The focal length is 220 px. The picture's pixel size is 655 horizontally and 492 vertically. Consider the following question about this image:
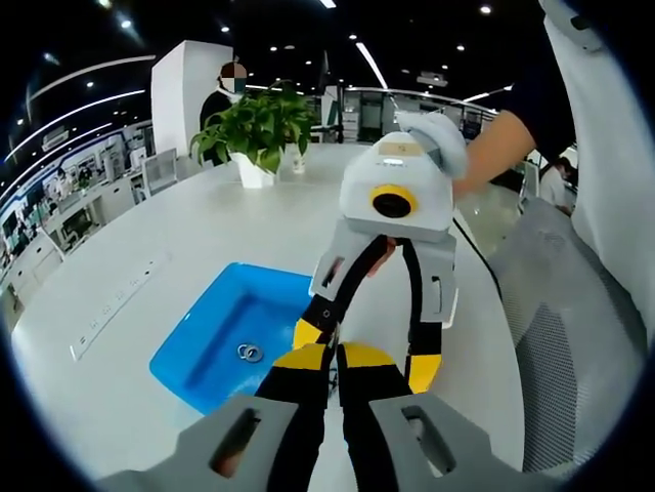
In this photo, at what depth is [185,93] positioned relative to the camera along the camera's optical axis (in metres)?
1.834

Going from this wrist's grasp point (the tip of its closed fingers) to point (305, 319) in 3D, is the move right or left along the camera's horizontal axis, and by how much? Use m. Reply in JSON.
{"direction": "left", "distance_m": 0.023}

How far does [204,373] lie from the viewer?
166 millimetres

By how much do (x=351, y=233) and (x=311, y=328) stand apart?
0.259ft

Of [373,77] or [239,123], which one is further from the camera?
[373,77]

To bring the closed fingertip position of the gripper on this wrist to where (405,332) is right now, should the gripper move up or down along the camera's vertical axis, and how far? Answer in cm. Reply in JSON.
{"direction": "down", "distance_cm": 3.8}

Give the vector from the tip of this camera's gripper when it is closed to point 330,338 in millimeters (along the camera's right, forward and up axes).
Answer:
(-5, 29, -7)

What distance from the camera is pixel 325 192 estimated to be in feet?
1.966

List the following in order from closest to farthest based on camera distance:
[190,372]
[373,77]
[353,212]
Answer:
[353,212] → [190,372] → [373,77]

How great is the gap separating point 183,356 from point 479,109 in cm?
695.9

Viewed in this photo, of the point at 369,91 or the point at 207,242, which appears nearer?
the point at 207,242

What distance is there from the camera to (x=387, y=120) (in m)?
5.152

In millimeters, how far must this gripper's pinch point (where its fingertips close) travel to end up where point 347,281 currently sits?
54

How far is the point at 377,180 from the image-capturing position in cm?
11.0

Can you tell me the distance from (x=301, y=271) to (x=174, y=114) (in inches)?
129.87

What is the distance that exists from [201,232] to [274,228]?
17.5cm

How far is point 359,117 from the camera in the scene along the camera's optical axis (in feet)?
17.362

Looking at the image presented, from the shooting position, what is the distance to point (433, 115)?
10.6 centimetres

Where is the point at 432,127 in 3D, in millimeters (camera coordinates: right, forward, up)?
(60, 105, 72)

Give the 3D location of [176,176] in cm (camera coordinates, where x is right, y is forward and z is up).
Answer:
(-176.5, 190.1, 79.8)

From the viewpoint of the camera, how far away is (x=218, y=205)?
1.780ft

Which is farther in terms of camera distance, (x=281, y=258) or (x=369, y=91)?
(x=369, y=91)

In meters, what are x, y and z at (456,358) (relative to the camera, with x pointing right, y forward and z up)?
(0.137, 0.184, -0.121)

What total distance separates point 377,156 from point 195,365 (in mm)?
249

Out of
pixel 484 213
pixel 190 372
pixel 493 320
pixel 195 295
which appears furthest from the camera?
pixel 484 213

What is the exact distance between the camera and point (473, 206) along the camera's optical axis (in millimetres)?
2738

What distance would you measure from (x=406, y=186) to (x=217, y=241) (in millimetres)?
383
